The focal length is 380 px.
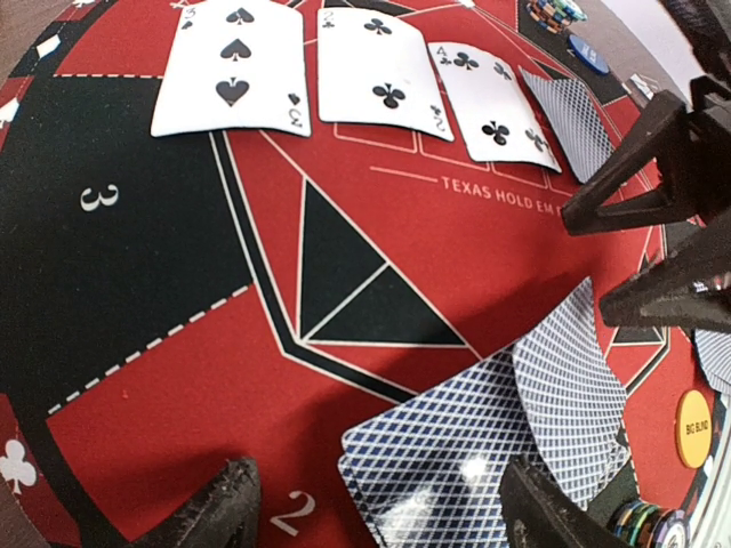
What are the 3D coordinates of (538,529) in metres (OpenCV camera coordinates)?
(0.035, 0.053, 0.067)

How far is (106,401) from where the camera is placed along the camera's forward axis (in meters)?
0.087

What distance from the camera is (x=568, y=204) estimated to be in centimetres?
15.4

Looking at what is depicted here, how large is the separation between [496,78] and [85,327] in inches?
8.65

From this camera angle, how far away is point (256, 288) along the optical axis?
0.371ft

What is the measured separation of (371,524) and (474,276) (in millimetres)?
94

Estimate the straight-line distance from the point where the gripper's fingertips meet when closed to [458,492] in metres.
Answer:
0.024

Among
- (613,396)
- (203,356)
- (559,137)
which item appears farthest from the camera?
(559,137)

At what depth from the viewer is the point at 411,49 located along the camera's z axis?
17.1 centimetres

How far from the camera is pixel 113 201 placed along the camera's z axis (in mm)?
104

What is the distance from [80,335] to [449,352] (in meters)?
0.119

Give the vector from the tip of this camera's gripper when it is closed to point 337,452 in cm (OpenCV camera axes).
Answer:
(-1.2, -0.3, 1.2)

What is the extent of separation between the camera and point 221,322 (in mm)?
106

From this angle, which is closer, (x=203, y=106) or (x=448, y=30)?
(x=203, y=106)

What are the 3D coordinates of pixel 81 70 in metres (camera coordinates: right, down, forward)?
(-0.124, -0.091, 0.111)

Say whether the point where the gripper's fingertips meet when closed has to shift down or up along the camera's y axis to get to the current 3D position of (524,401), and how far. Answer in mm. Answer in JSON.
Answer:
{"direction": "up", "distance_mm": 18}

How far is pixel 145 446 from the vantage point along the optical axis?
87 millimetres

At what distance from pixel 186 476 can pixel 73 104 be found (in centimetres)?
14.1

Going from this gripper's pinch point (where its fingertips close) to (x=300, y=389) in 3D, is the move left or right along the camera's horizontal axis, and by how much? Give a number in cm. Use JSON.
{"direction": "left", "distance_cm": 2.3}

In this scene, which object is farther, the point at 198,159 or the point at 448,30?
the point at 448,30

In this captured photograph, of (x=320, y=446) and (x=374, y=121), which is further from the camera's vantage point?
(x=374, y=121)

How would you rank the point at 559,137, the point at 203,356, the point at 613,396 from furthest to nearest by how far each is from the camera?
the point at 559,137, the point at 613,396, the point at 203,356

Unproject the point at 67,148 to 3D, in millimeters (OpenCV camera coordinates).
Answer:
(-111, -49, 102)

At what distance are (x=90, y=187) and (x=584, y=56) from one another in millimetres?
360

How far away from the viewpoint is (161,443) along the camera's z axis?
8.9 centimetres

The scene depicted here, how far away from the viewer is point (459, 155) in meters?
0.161

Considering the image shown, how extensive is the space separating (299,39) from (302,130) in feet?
0.192
